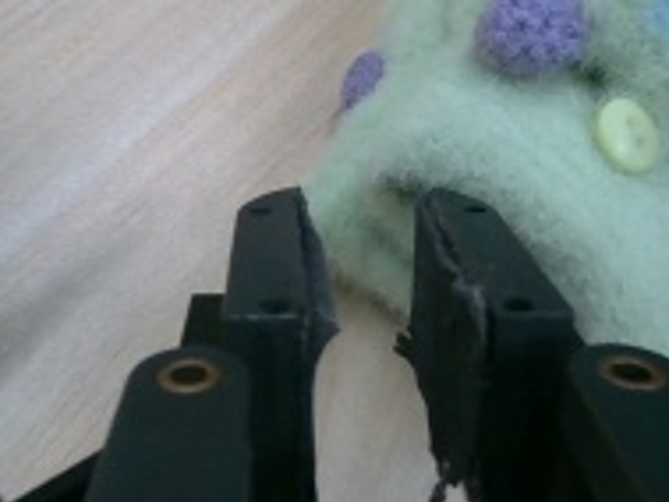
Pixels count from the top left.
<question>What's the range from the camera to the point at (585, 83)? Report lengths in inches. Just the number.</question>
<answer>4.3</answer>
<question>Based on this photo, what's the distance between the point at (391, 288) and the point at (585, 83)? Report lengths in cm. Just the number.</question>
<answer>4.1</answer>
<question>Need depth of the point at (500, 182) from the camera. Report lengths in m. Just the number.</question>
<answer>0.094</answer>
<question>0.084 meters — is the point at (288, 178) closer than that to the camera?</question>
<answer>no</answer>
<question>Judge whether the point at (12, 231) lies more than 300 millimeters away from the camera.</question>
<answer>no</answer>
